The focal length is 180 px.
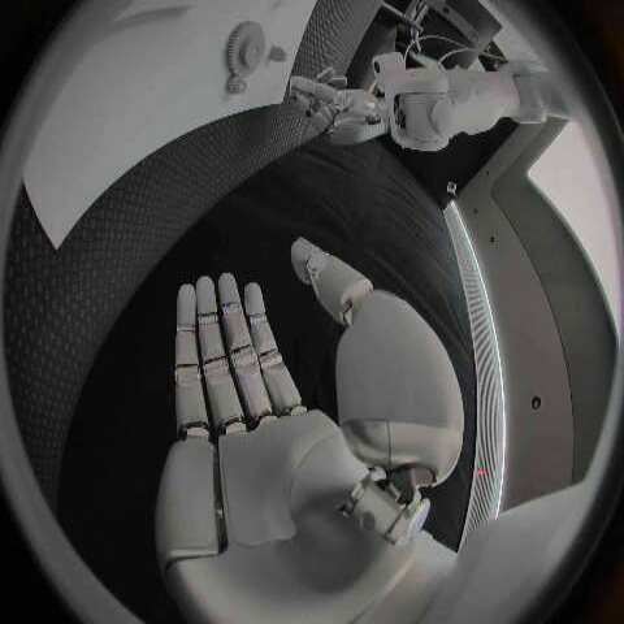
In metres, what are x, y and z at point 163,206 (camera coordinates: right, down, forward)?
(-0.181, -0.107, 0.162)

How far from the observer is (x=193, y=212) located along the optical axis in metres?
0.23

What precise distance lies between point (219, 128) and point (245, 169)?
5.31 inches

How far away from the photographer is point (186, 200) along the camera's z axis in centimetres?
20.1

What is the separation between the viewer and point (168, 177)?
5.76 inches

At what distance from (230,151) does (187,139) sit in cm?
10.3

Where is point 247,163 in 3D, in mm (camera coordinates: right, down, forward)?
(-121, -243, 299)

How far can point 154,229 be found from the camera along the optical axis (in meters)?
0.17

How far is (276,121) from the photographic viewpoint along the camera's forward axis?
290 millimetres

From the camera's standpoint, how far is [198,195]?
0.22 meters

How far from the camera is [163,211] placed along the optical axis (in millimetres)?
167

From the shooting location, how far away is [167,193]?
0.16 m

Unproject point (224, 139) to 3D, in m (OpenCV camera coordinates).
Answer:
(-0.124, -0.207, 0.198)

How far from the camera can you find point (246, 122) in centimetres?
21.6
